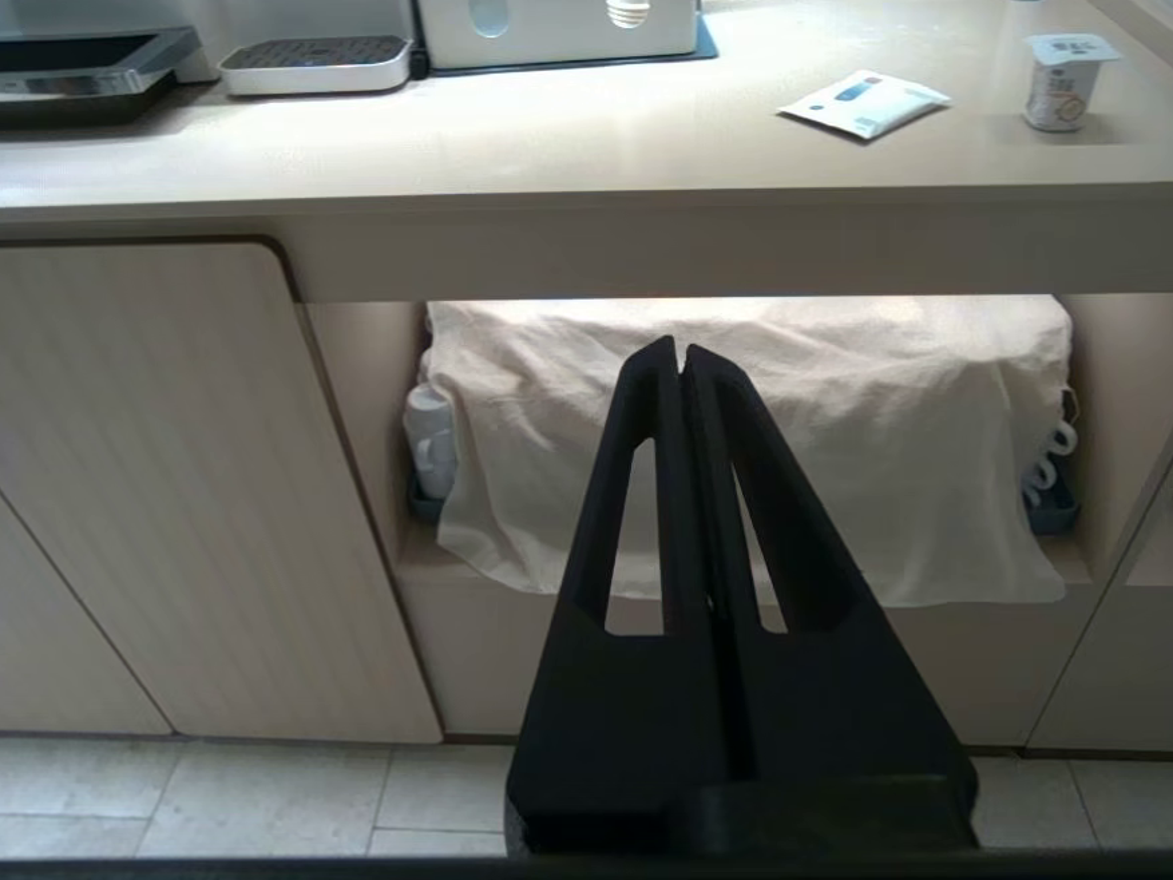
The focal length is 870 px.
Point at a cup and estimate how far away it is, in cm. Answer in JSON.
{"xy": [1061, 82], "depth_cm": 69.0}
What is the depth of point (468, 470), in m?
1.009
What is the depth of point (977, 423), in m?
0.929
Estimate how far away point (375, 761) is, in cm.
126.1
